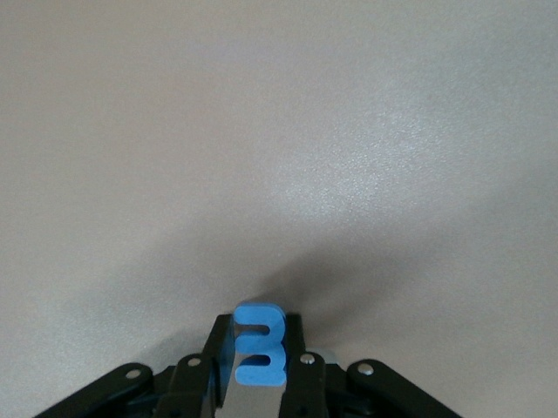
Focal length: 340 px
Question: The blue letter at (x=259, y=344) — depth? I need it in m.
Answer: 0.147 m

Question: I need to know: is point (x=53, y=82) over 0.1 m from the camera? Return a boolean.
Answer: true

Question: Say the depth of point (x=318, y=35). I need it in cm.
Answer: 16.3 cm

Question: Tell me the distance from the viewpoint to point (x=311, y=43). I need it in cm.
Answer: 16.3 cm

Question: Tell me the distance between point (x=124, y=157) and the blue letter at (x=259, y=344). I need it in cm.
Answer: 11.5 cm

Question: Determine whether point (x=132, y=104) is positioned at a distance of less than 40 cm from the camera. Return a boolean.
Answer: true

